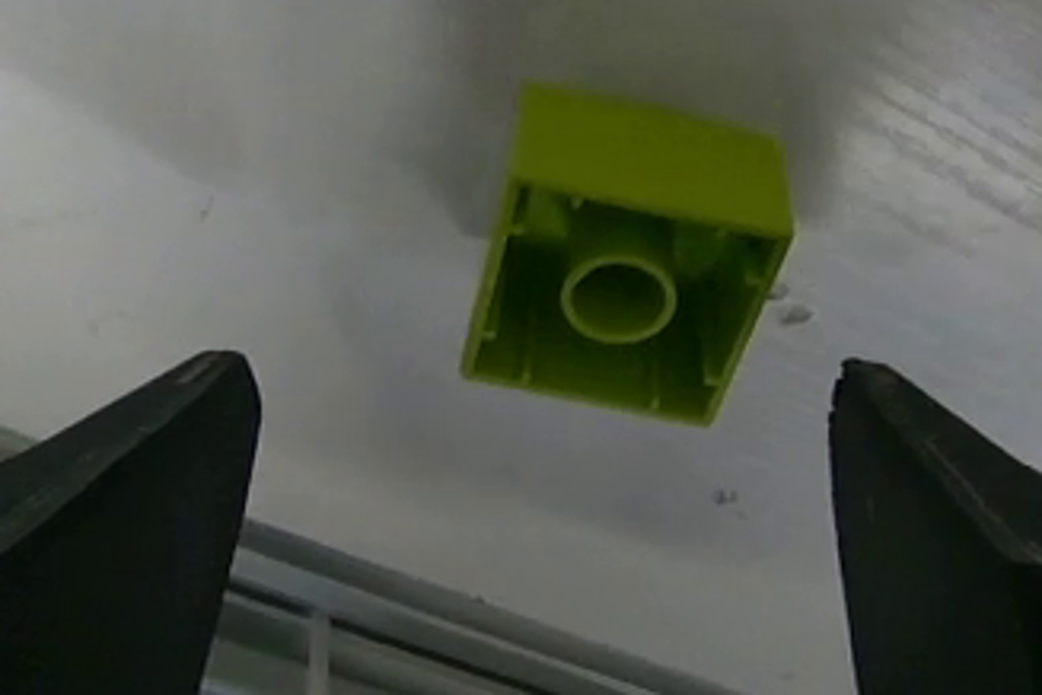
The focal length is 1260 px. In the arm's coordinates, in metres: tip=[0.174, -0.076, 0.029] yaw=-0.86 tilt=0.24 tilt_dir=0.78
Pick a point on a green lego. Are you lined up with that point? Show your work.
Green lego: at (645, 218)
Going straight down, the gripper lands at: (523, 345)
Error right in the picture ≈ 0.014 m
Error up in the picture ≈ 0.018 m
Picture right, in the arm's axes = (cos(yaw), sin(yaw)) = (cos(-0.86), sin(-0.86)) = (0.652, -0.758)
Picture up, in the arm's axes = (-sin(yaw), cos(yaw)) = (0.758, 0.652)
Move = error right · picture right + error up · picture up = 0.014 · (0.652, -0.758) + 0.018 · (0.758, 0.652) = (0.023, 0.001) m
Goal = tip + move = (0.174, -0.076) + (0.023, 0.001) = (0.197, -0.075) m
Length of the move = √(0.023² + 0.001²) = 0.023 m
Lined up (within 0.02 m)? 0.023 ≥ 0.02, so no
